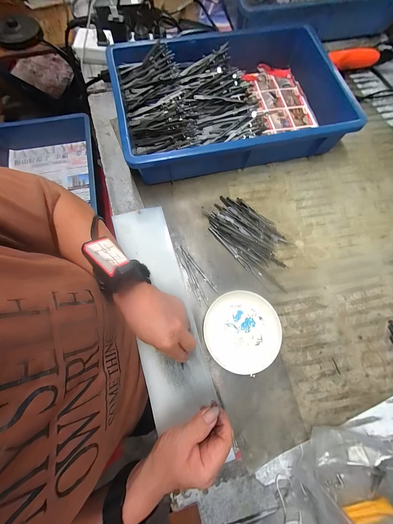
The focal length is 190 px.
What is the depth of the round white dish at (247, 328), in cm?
29.7
